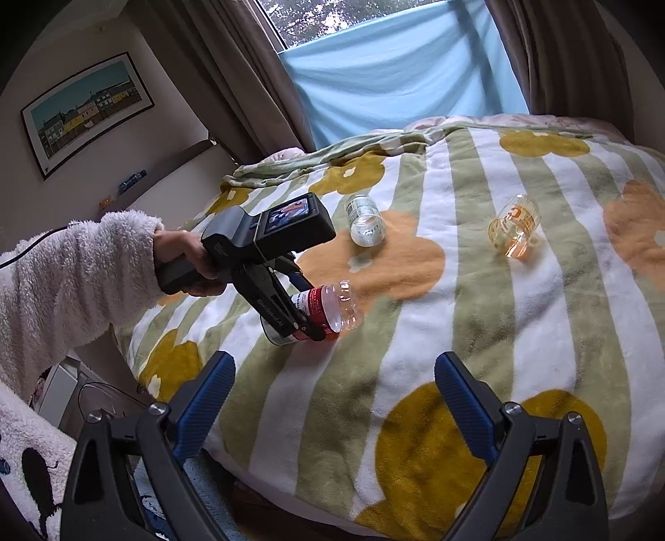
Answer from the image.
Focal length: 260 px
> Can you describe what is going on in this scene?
Someone in a fluffy white sleeve is using a black hand-held gripper to hold a clear bottle over a bed. Two other clear containers lie on the striped, flowered bedding. Behind the bed are a window partly covered by light blue fabric, dark curtains and a framed picture on the wall.
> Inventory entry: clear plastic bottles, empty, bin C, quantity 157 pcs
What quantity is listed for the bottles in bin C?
157 pcs
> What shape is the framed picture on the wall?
Rectangular
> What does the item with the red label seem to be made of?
Clear plastic
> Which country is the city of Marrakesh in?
Marrakesh is in Morocco.
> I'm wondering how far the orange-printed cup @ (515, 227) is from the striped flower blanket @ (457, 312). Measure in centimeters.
approx 13.9 cm
